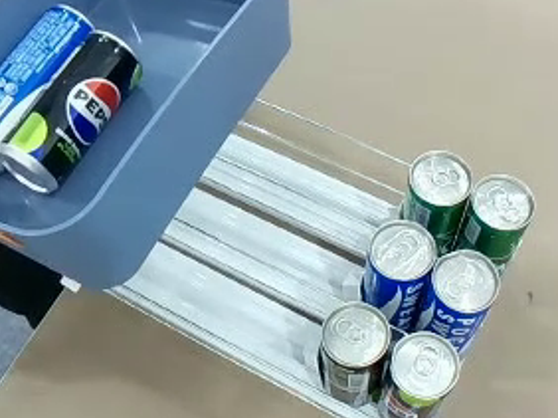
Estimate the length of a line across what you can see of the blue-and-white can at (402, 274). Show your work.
Real size ≈ 5.0 cm
Edges: (366, 263), (428, 283)
Apparent size = √((428 - 366)² + (283 - 263)²) = 65 px
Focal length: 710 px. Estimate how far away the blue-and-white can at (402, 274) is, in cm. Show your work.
Depth = focal length · real size / apparent size = 710 · 5.0 / 65 = 54.6 cm
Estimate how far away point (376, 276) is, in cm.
53.2
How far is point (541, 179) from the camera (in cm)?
69.7
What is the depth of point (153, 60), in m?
0.547
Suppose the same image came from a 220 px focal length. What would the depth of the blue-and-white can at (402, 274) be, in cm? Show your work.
Depth = focal length · real size / apparent size = 220 · 5.0 / 65 = 16.9 cm
